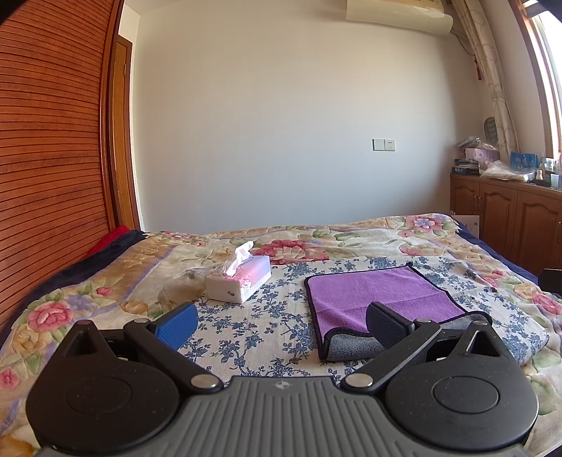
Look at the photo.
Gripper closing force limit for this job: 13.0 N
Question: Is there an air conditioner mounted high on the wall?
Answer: Yes, there is.

Question: the depth at the spot at pixel (321, 234)? In inches, please. A rough figure will do.
Answer: 41in

Question: The floral bedspread at pixel (351, 246) and the spot at pixel (366, 136): distance? In inches, please. A rough figure will do.
Answer: 45in

Question: how far apart the purple towel at pixel (372, 292) and the spot at pixel (195, 65)
In inches, please. A rough figure will do.
Answer: 78in

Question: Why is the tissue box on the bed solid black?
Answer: The tissue box isn't black; it's pink and white.

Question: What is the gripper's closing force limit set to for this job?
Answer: The closing force limit is set to 13.0 N.

Question: Check which of the floral bedspread at pixel (351, 246) and the purple towel at pixel (372, 292) is farther from the camera.
Answer: the floral bedspread

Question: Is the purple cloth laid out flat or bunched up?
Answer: Mostly laid out flat.

